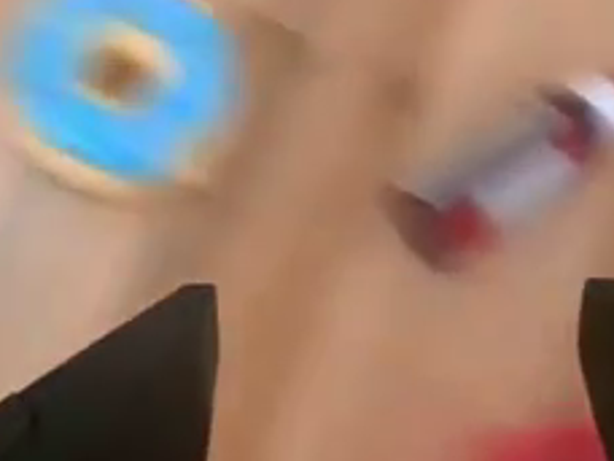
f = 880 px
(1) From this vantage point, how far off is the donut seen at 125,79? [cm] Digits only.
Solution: 29.9
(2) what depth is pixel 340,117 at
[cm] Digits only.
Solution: 33.9
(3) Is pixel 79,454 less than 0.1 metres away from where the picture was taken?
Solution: yes
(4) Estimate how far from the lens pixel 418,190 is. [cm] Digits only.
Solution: 30.9
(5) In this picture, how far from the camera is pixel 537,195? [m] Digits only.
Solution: 0.317
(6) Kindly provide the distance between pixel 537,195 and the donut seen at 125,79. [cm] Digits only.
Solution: 15.3
